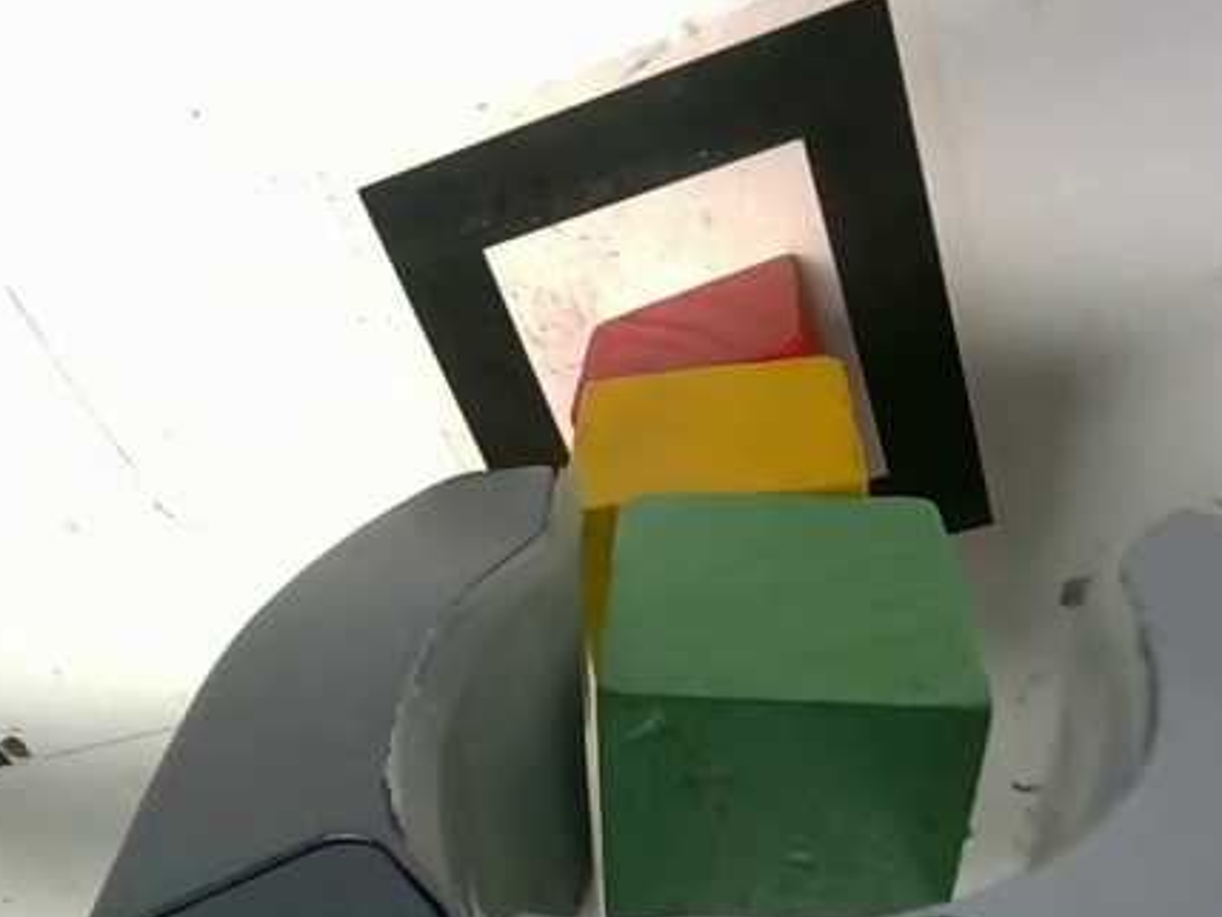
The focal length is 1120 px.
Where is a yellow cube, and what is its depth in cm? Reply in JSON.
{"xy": [735, 427], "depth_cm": 16.1}
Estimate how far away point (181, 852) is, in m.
0.07
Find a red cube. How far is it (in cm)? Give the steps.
Location: (740, 318)
Endpoints: (584, 362), (807, 303)
Span in the image = √((807 - 584)² + (362 - 303)²) = 231 px
True span ≈ 4.1 cm
Distance from the camera = focal length · true span / span in the image = 1120 · 4.1 / 231 = 19.9 cm
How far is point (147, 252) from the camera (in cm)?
21.9
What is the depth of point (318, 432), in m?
0.24
